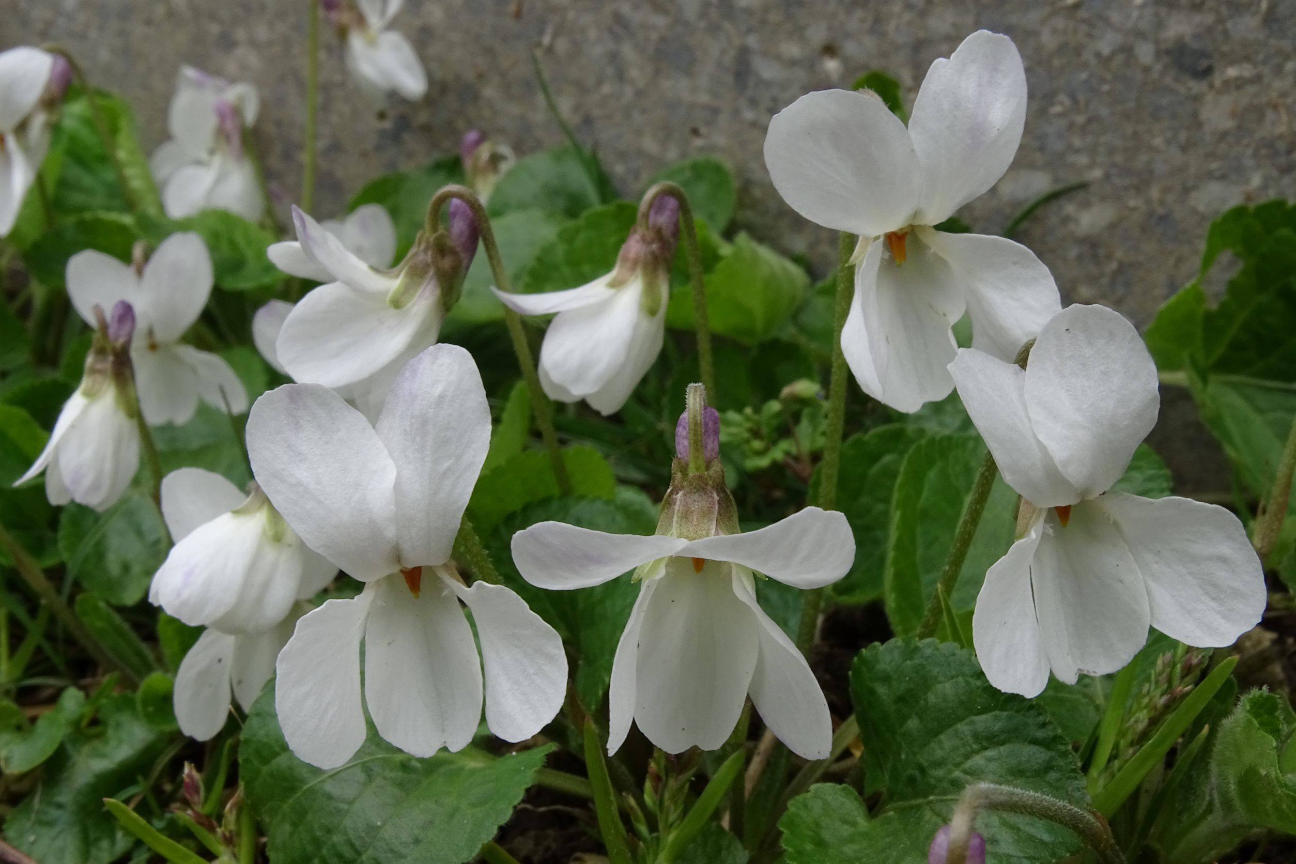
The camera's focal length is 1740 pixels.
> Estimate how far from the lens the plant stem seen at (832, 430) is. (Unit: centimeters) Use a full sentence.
The estimated depth of the plant stem seen at (832, 430) from the camera is 11.7cm.
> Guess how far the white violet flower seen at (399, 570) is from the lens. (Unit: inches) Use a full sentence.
Along the camera's viewing axis, the white violet flower seen at (399, 570) is 3.9in out.
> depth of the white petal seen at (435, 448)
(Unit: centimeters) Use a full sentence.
Along the camera's viewing axis, the white petal seen at (435, 448) is 9.5cm out.
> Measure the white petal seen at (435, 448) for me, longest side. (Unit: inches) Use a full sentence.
Measured end to end, the white petal seen at (435, 448) is approximately 0.5in.
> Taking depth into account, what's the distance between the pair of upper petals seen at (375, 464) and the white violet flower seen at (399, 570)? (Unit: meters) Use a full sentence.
The Euclidean distance from the pair of upper petals seen at (375, 464) to the white violet flower seen at (399, 570) measures 0.007m.
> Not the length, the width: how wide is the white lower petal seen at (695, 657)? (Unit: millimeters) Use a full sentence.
The true width of the white lower petal seen at (695, 657) is 7mm.
